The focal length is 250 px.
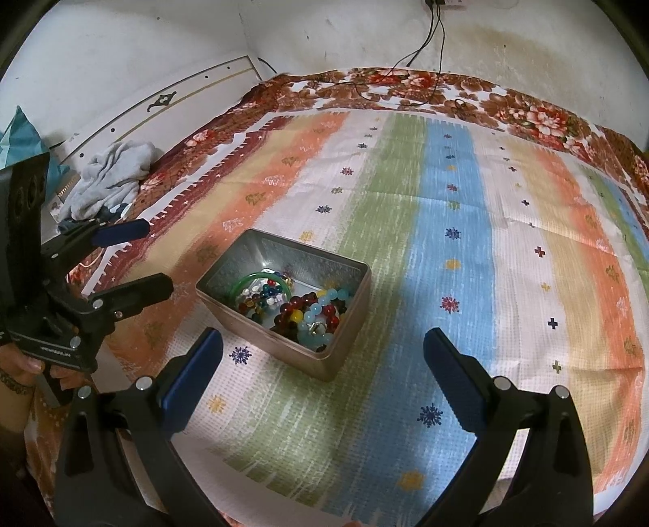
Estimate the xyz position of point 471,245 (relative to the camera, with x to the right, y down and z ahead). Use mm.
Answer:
(194, -22, 290)

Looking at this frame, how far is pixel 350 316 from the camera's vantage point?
0.185m

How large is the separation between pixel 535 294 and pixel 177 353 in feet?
1.438

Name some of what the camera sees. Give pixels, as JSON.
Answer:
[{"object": "green bangle", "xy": [260, 281]}, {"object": "pale blue bead bracelet", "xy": [310, 317]}, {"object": "grey garment", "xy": [110, 178]}, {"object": "open metal tin", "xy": [284, 337]}]

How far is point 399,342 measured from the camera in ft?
0.742

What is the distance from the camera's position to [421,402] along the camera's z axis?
18.2cm

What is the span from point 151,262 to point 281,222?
235 millimetres

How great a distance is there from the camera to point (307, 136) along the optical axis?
1.881ft

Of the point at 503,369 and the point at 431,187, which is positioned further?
the point at 431,187

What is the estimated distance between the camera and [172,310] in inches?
10.89

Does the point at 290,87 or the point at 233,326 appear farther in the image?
the point at 290,87

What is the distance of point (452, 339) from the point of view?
0.708 feet

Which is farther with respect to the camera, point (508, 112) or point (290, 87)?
point (290, 87)

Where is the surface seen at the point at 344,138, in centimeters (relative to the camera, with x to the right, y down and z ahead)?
(4.7, -29.4, 53.6)

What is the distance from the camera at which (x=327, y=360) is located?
17.1 cm

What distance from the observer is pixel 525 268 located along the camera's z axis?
25.0 centimetres

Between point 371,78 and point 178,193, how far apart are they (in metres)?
0.881

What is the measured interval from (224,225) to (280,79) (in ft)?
3.296
